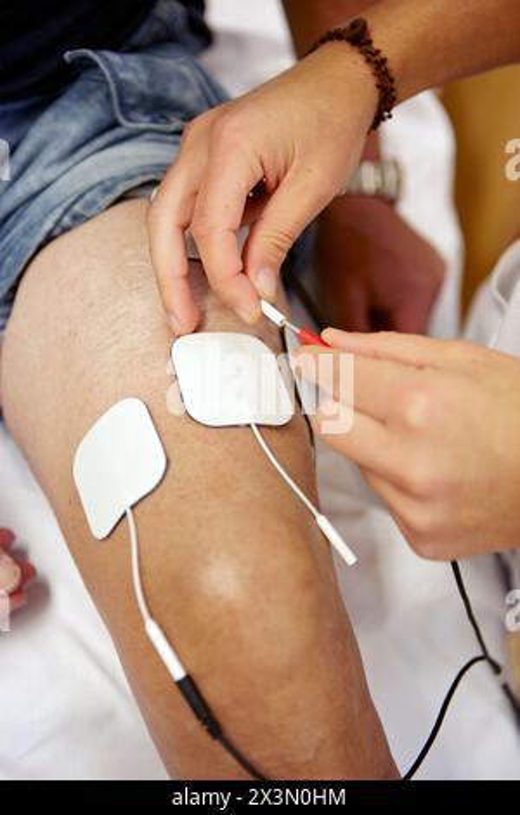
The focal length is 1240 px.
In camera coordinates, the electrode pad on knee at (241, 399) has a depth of 527 millimetres.
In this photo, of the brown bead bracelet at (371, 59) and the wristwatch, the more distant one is the wristwatch.
